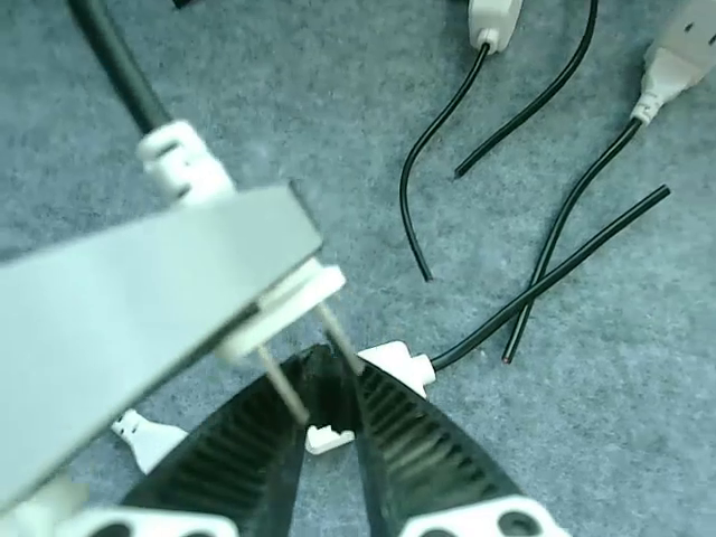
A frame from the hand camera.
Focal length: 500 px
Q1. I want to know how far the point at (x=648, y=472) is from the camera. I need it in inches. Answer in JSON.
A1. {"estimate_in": 8.1}

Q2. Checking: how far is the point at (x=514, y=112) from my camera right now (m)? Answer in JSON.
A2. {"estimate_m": 0.251}

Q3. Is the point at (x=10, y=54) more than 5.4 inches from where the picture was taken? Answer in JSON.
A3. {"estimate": true}

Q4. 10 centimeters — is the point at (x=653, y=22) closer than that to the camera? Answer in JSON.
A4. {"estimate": false}

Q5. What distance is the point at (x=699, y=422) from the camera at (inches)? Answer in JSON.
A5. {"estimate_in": 8.3}

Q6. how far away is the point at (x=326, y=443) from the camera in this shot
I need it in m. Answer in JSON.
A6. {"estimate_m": 0.187}

